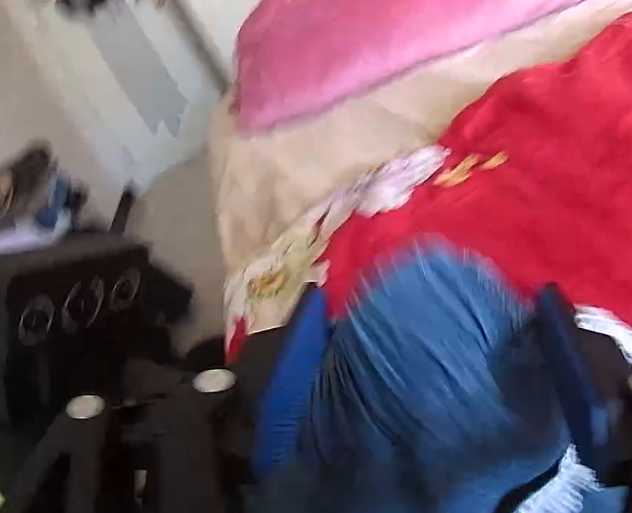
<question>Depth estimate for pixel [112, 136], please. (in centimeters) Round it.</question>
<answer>265 cm</answer>
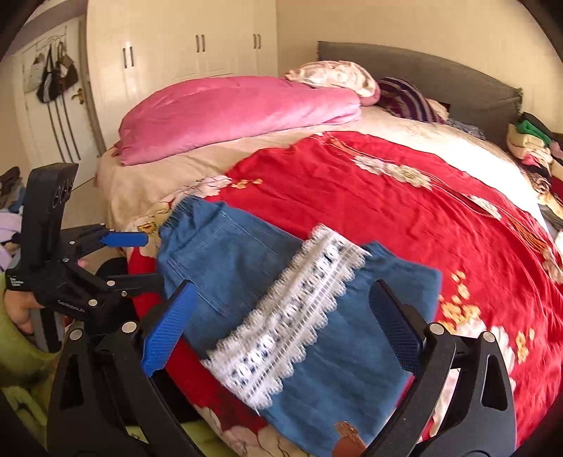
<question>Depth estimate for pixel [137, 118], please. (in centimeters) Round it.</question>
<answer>61 cm</answer>
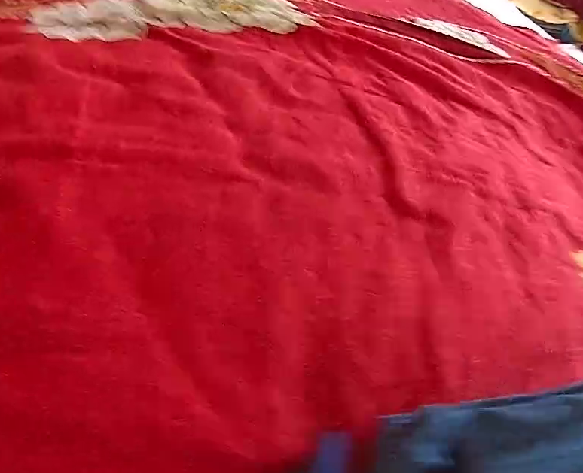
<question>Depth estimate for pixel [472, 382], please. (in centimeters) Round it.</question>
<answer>13 cm</answer>
